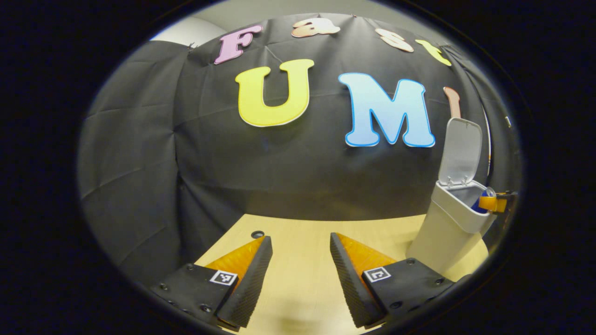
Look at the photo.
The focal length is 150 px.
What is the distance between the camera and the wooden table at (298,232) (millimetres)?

565 mm

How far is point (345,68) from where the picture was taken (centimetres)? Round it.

41 cm

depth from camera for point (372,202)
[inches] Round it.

21 in

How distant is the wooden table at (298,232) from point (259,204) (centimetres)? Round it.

24 cm

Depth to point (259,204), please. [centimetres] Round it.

67 cm

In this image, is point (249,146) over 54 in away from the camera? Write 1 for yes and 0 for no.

0

